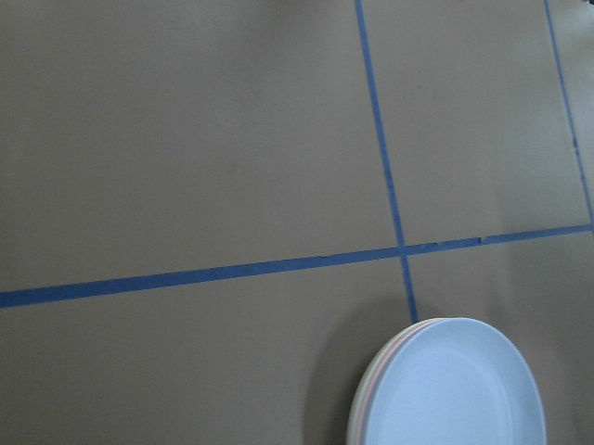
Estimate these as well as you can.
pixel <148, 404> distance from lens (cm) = 30.4
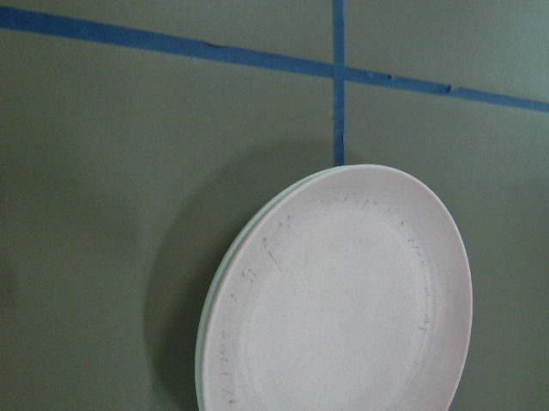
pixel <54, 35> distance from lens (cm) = 19.4
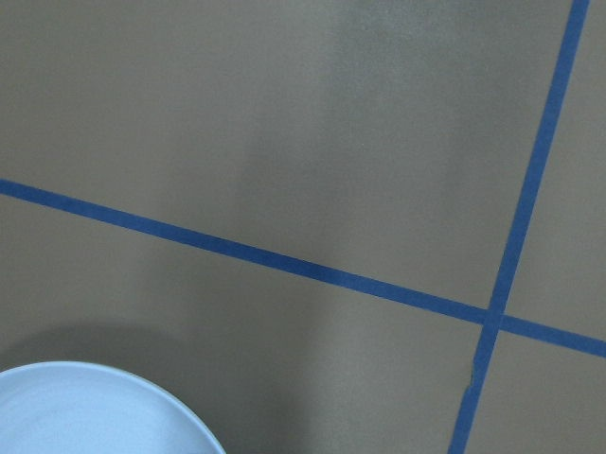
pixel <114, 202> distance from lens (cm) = 28.7
